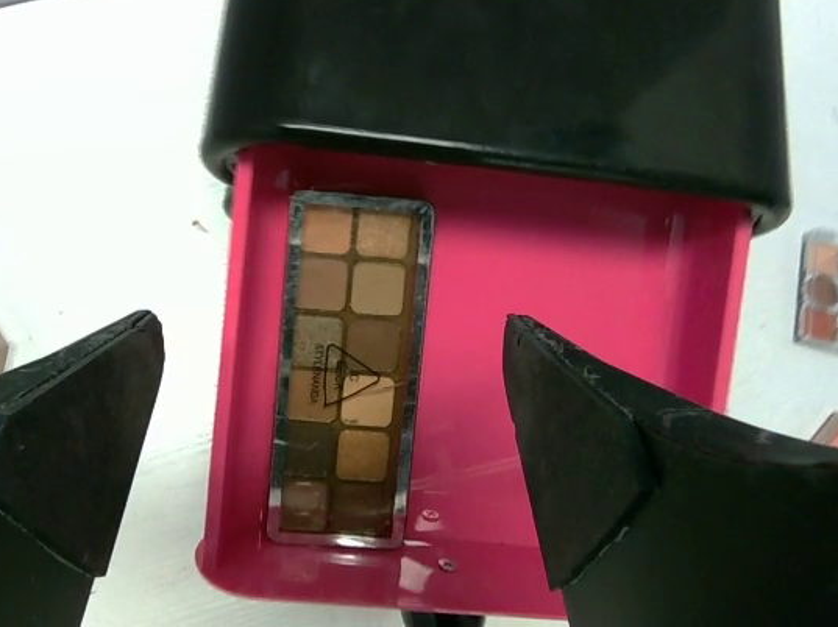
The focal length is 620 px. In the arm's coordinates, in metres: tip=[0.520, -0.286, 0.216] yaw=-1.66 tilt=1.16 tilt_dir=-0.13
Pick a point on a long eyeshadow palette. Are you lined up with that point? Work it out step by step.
Long eyeshadow palette: at (351, 362)
Going straight down, the gripper lands at: (317, 361)
Error right in the image: about 0.012 m
Error up in the image: about 0.000 m
Image right, in the arm's axes = (cos(yaw), sin(yaw)) = (cos(-1.66), sin(-1.66)) = (-0.089, -0.996)
Image up, in the arm's axes = (-sin(yaw), cos(yaw)) = (0.996, -0.089)
Move = error right * image right + error up * image up = 0.012 * (-0.089, -0.996) + 0.000 * (0.996, -0.089) = (-0.001, -0.012) m
Target = tip + move = (0.520, -0.286) + (-0.001, -0.012) = (0.519, -0.298) m
Distance to move = sqrt((-0.001)^2 + (-0.012)^2) = 0.012 m
Lined up (within 0.02 m)? 0.012 < 0.02, so yes
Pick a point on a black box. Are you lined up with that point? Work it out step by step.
Black box: at (489, 19)
Going straight down, the gripper lands at: (317, 361)
Error right in the image: about 0.047 m
Error up in the image: about 0.096 m
Image right, in the arm's axes = (cos(yaw), sin(yaw)) = (cos(-1.66), sin(-1.66)) = (-0.089, -0.996)
Image up, in the arm's axes = (-sin(yaw), cos(yaw)) = (0.996, -0.089)
Move = error right * image right + error up * image up = 0.047 * (-0.089, -0.996) + 0.096 * (0.996, -0.089) = (0.091, -0.055) m
Target = tip + move = (0.520, -0.286) + (0.091, -0.055) = (0.611, -0.341) m
Distance to move = sqrt(0.091^2 + (-0.055)^2) = 0.106 m
Lined up (within 0.02 m)? 0.106 >= 0.02, so no
